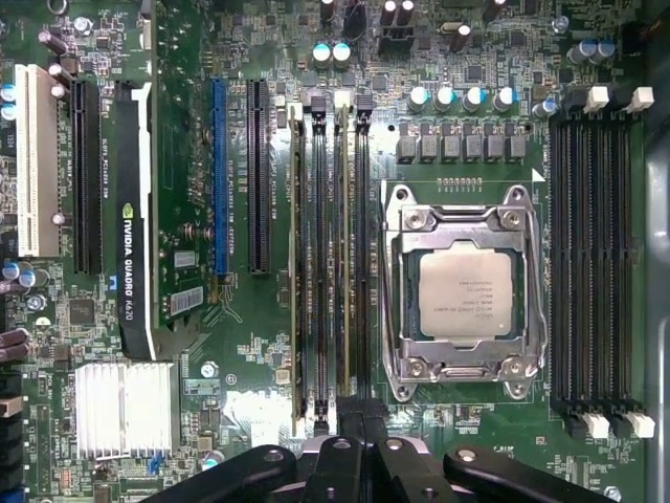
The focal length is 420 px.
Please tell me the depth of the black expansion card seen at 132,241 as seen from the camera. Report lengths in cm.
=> 12.9 centimetres.
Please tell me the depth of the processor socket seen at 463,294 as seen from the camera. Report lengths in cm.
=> 19.2 centimetres.
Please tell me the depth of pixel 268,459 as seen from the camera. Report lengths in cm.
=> 10.3 centimetres.
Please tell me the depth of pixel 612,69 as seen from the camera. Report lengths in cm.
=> 19.9 centimetres.
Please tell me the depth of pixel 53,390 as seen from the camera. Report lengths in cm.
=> 19.8 centimetres.
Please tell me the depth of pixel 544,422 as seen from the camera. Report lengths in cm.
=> 20.0 centimetres.
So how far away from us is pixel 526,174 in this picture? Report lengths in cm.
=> 19.9 centimetres.
